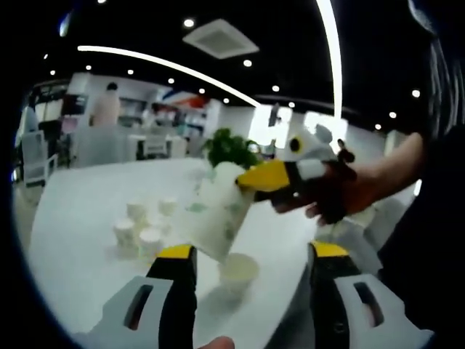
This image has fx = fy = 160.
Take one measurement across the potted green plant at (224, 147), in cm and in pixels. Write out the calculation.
Real size ≈ 27.6 cm
Opposite edges: (203, 146), (250, 149)
Size in the image = sqrt((250 - 203)^2 + (149 - 146)^2) = 47 px
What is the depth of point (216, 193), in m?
0.131
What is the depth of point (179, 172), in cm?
90.9
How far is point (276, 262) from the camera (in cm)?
36.1
